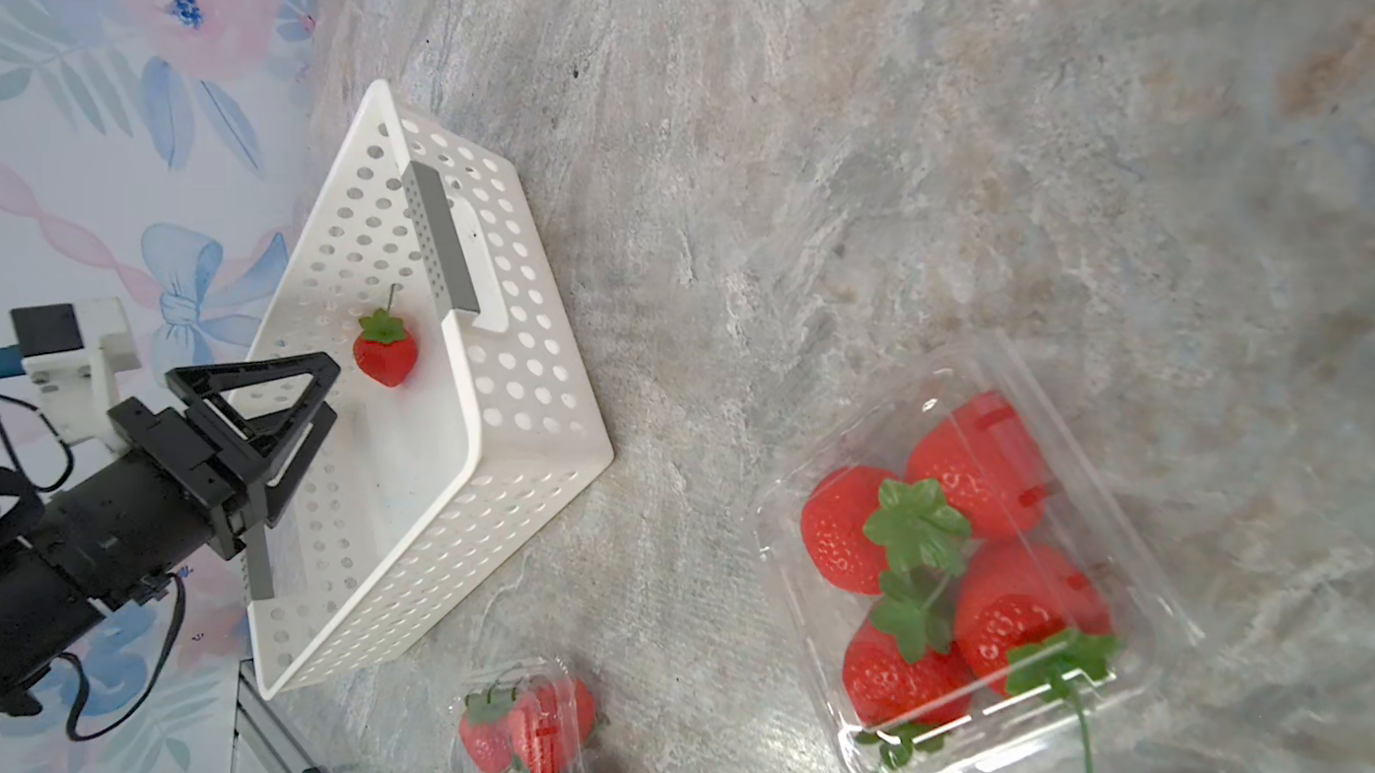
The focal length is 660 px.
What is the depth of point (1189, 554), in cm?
18.2
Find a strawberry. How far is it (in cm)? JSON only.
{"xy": [980, 453], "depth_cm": 18.1}
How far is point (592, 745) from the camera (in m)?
0.336
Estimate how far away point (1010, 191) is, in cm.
21.5
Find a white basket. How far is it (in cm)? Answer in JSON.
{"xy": [474, 432], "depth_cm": 26.2}
